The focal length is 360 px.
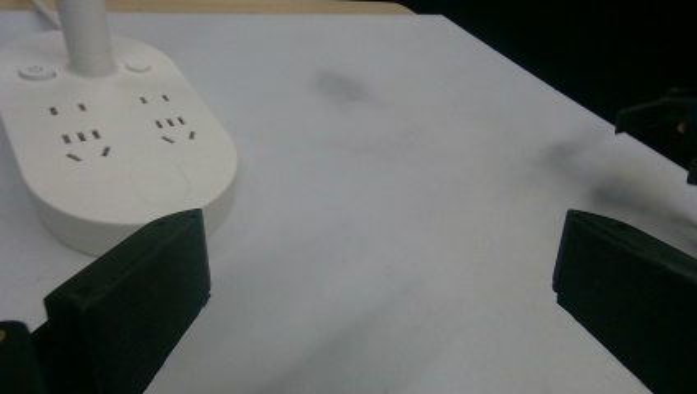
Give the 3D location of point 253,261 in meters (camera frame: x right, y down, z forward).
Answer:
(-0.053, 0.036, 0.199)

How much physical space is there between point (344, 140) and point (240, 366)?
19.3cm

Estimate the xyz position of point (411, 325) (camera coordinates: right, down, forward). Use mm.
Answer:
(36, 73, 202)

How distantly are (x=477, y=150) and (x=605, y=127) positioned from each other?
29.2 cm

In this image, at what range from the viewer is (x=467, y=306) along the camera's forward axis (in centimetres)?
22.3

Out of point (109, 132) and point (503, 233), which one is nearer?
point (109, 132)

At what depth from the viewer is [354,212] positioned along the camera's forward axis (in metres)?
0.25

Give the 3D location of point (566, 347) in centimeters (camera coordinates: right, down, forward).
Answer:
(13.8, 9.5, 22.5)

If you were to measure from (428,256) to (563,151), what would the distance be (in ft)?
0.92

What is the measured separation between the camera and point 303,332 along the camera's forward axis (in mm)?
180

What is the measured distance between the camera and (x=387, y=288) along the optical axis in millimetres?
214

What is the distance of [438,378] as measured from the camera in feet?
0.61

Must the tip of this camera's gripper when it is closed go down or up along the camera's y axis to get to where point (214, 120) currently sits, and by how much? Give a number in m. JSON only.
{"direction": "up", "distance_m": 0.055}

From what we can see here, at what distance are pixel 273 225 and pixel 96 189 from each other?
3.65 inches

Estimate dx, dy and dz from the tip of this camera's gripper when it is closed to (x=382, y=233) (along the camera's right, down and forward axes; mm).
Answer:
(13, 17, 129)

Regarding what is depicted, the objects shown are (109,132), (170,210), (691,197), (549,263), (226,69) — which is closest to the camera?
(170,210)

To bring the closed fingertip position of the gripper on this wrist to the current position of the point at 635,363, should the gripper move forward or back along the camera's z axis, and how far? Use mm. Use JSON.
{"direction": "back", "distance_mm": 44}

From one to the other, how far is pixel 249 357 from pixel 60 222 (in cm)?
10.4

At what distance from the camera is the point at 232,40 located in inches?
14.05

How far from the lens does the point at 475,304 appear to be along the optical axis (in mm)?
226

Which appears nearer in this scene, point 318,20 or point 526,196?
point 526,196

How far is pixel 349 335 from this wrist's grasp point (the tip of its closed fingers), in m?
0.10

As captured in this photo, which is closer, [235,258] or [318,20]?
[235,258]

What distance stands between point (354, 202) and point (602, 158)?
363 mm

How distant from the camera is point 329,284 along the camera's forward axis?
204 millimetres

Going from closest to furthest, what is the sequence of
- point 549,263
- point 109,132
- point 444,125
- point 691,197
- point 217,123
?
point 109,132, point 217,123, point 549,263, point 444,125, point 691,197

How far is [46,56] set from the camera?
0.21m
